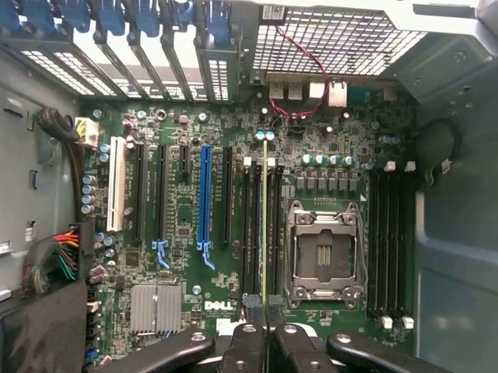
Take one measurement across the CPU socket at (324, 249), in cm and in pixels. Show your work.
True size ≈ 8.5 cm
Opposite edges: (324, 299), (325, 211)
Size in the image = √((325 - 324)² + (299 - 211)²) = 88 px
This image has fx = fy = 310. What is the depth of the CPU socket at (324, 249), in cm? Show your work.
Depth = focal length × true size / size in the image = 310 × 8.5 / 88 = 29.9 cm
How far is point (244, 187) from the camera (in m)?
0.30
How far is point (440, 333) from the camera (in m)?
0.26
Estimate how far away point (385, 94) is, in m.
0.28
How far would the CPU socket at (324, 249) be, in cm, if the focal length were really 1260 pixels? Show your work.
Depth = focal length × true size / size in the image = 1260 × 8.5 / 88 = 121.7 cm
